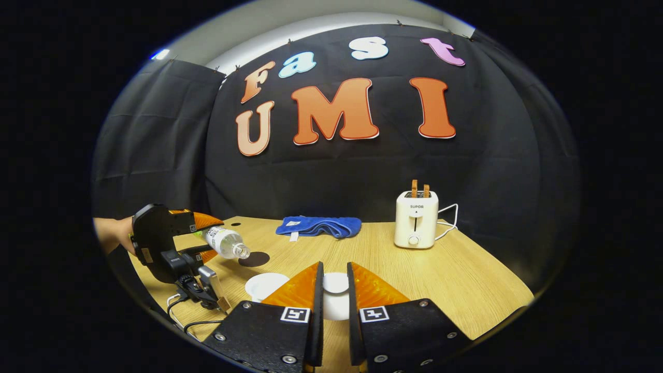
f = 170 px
[request] What's the as-the-crow-flies distance from the dark round coaster near 254,259 to the spot at pixel 364,181 (centimetres)? No need to be exact.
[reply] 49 cm
[request] Which is further into the scene, the dark round coaster near 254,259 or the spot at pixel 247,226?
[reply] the spot at pixel 247,226
[request] I'd like the distance from the camera to the spot at pixel 364,181. In centimetres, please. No need to be exact.
[reply] 62 cm
[request] Order the spot at pixel 409,153 and the spot at pixel 417,273 by distance to the camera: which is closest?
[reply] the spot at pixel 417,273
